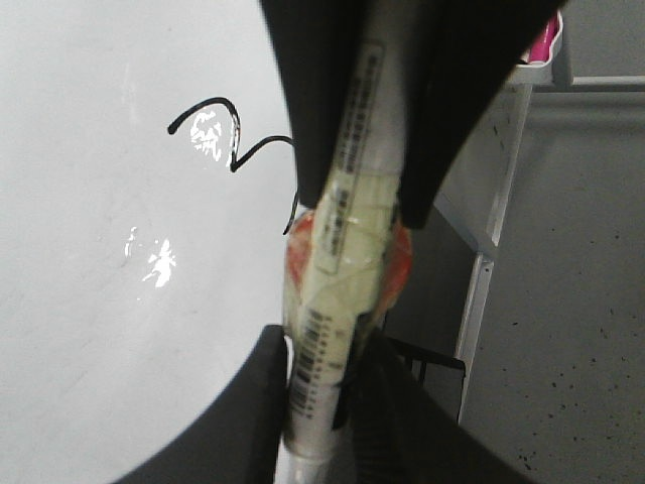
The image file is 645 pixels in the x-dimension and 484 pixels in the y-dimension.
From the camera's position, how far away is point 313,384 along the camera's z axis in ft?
0.334

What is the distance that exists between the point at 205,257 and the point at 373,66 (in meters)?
0.181

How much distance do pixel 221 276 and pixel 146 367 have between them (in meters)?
0.053

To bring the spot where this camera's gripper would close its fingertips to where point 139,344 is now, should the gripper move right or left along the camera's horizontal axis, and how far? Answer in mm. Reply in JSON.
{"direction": "left", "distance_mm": 84}

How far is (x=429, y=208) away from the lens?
0.096 metres

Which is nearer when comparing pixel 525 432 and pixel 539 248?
pixel 525 432

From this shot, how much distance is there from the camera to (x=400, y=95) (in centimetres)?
8.4

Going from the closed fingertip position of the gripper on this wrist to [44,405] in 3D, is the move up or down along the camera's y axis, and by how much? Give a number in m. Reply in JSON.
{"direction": "down", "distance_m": 0.046}

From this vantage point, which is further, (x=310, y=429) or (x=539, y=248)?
(x=539, y=248)

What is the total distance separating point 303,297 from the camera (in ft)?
0.325

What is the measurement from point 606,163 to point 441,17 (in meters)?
1.120

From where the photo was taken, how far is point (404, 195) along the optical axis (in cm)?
9.5

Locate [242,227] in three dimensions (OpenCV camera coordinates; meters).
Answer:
(-0.042, 0.003, 0.255)

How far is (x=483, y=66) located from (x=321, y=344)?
0.192 ft

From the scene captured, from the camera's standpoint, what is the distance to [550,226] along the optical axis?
1.053 metres

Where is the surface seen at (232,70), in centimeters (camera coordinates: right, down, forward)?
(-4.7, -7.9, 26.0)

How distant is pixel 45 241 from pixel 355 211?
0.182 m

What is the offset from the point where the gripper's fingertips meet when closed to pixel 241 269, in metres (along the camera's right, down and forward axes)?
(-0.041, -0.009, 0.136)

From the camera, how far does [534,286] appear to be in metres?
1.030

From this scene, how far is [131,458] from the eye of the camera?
226 millimetres

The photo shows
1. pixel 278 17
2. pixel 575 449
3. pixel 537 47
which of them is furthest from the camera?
pixel 575 449

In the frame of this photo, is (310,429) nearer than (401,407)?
No

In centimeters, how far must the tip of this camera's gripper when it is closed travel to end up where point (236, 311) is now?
14.1

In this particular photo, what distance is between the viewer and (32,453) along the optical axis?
0.212 metres

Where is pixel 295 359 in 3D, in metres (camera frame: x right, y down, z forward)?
(-0.006, 0.028, 0.103)

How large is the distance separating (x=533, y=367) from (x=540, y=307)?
120 millimetres

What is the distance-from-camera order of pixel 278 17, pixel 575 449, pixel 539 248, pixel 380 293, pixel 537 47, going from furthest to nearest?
pixel 539 248 → pixel 575 449 → pixel 537 47 → pixel 380 293 → pixel 278 17
